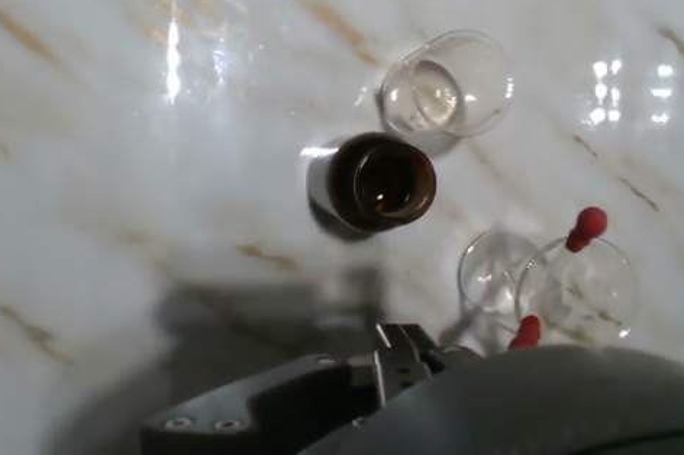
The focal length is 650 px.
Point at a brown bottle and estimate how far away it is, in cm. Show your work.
Position in the image: (371, 173)
Edges: (360, 136), (382, 229)
Span in pixels = sqrt((382 - 360)**2 + (229 - 136)**2) = 96 px
Physical span ~ 5.1 cm
Distance from the camera = focal length * physical span / span in pixels = 650 * 5.1 / 96 = 34.5 cm
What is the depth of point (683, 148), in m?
0.462
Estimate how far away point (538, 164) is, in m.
0.447
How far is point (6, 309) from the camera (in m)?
0.400
